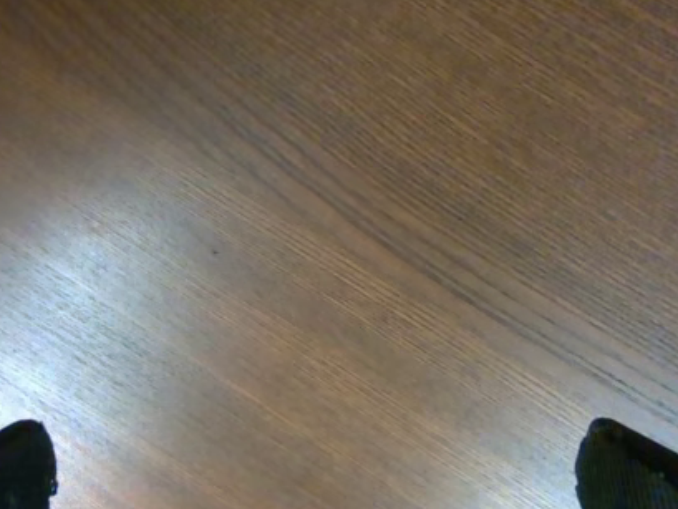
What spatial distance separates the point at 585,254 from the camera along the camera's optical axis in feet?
0.683

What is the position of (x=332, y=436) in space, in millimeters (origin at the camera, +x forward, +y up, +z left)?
(269, -91, 3)

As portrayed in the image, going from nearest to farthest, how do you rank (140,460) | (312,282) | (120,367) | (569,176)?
(569,176), (312,282), (120,367), (140,460)

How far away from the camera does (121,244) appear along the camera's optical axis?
0.263 meters

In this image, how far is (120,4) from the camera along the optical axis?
0.222m

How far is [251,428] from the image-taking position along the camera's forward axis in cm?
28.1

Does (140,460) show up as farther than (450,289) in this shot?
Yes

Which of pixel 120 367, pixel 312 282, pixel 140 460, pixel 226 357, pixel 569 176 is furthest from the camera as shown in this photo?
pixel 140 460

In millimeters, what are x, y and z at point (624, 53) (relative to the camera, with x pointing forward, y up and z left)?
(183, 67, -96)

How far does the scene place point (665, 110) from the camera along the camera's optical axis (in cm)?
18.5

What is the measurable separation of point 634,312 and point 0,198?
0.989ft

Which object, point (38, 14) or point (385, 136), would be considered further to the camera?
point (38, 14)

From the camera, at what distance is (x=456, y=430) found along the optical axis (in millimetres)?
249

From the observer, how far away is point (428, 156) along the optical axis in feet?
0.692

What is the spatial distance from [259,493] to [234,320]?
10.6cm

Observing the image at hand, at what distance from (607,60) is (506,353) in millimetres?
119

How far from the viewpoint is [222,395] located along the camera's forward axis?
0.278 m

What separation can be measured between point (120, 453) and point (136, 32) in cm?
23.5

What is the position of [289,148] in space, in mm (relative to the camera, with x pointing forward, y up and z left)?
(224, 44, 21)

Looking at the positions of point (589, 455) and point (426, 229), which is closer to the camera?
point (589, 455)

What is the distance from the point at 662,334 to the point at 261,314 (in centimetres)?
16.8

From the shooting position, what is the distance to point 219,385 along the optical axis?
27.6cm

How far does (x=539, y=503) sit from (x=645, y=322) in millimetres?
101
